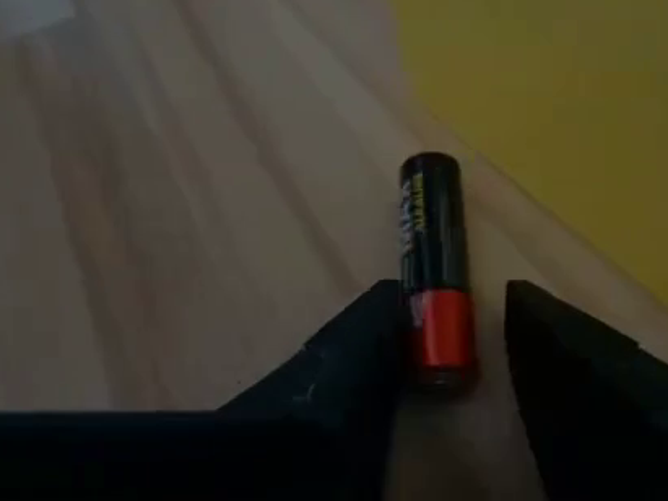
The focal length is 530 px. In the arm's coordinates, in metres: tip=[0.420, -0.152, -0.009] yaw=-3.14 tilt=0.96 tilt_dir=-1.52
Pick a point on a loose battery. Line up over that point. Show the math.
Loose battery: at (431, 261)
Where the gripper would land: (451, 300)
Error right in the image ≈ -0.004 m
Error up in the image ≈ 0.003 m
Image right, in the arm's axes = (cos(yaw), sin(yaw)) = (cos(-3.14), sin(-3.14)) = (-1.000, -0.002)
Image up, in the arm's axes = (-sin(yaw), cos(yaw)) = (0.002, -1.000)
Move = error right × image right + error up × image up = -0.004 × (-1.000, -0.002) + 0.003 × (0.002, -1.000) = (0.004, -0.003) m
Goal = tip + move = (0.420, -0.152) + (0.004, -0.003) = (0.424, -0.155) m
Distance to move = √(0.004² + (-0.003)²) = 0.005 m
Lined up to begin with (within 0.02 m)? 0.005 < 0.02, so yes
